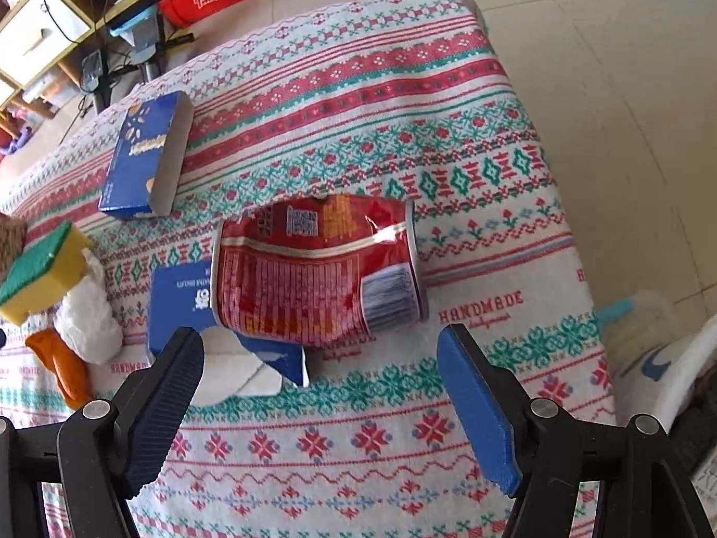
- Tell me how wide the crushed red snack can seen at <321, 270> is.
Options: 0.128 metres | 0.076 metres | 0.213 metres
- 0.076 metres
- Tell me the distance between the crushed red snack can seen at <321, 270> and the torn blue carton seen at <186, 306>.
Options: 0.085 metres | 0.128 metres
- 0.085 metres
- between the torn blue carton seen at <186, 306> and the crushed red snack can seen at <321, 270> which is further from camera
Options: the torn blue carton | the crushed red snack can
- the torn blue carton
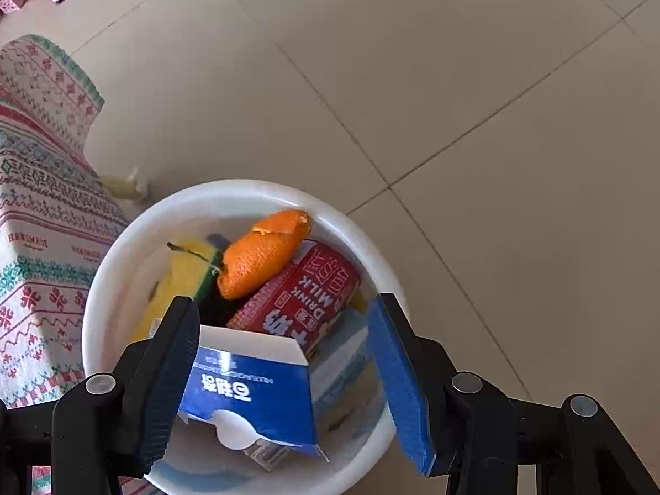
- Tell me the distance between the yellow sponge seen at <179, 270> and the red milk carton seen at <306, 303>.
Options: 0.133 metres | 0.082 metres
- 0.082 metres
